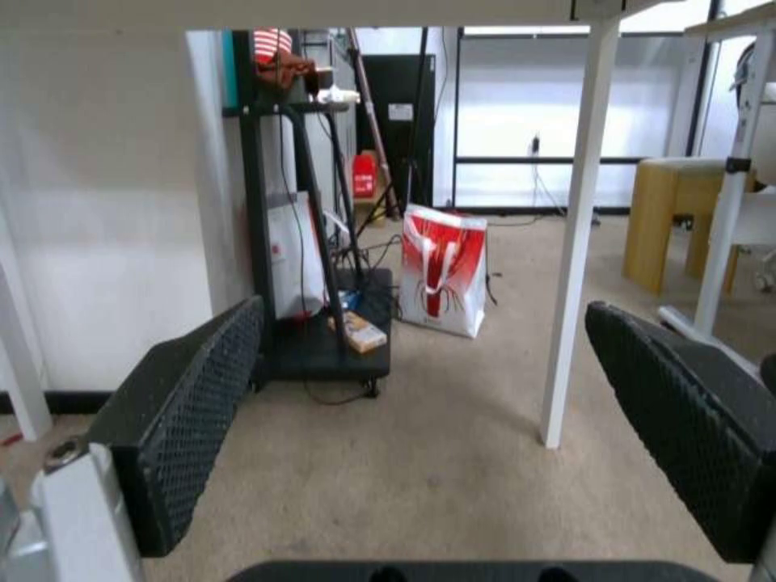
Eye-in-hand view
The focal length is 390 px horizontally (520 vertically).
Could you estimate how far the bag @ column 443, row 245 is from the camera?
A: 131 centimeters
B: 75 centimeters

A

How much is the width of the bag @ column 443, row 245?
A: 8 centimeters
B: 4 centimeters
C: 29 centimeters
D: 15 centimeters

C

